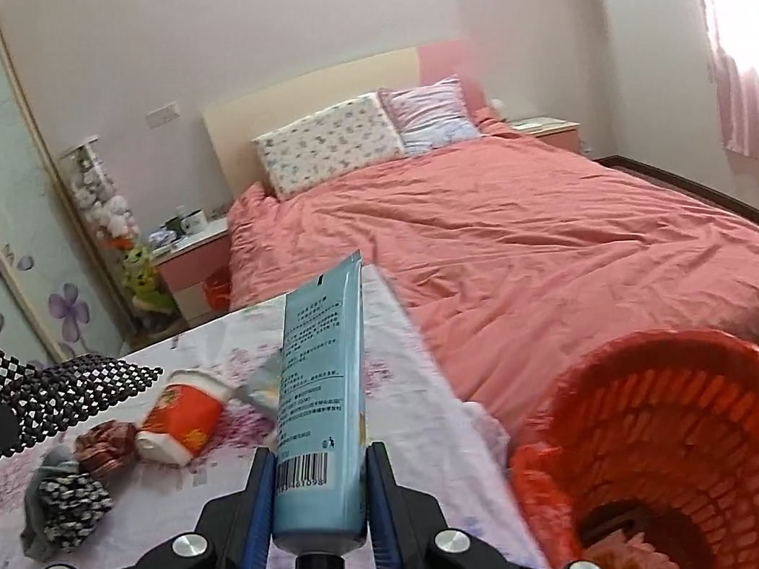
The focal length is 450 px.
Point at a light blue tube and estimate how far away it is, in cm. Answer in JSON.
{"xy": [321, 515], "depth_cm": 9.6}
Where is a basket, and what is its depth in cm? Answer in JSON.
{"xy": [693, 440], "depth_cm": 31.2}
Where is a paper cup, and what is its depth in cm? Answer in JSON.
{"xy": [177, 431], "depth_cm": 35.2}
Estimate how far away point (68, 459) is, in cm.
32.2
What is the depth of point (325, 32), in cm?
186.1
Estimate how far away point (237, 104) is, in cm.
195.1
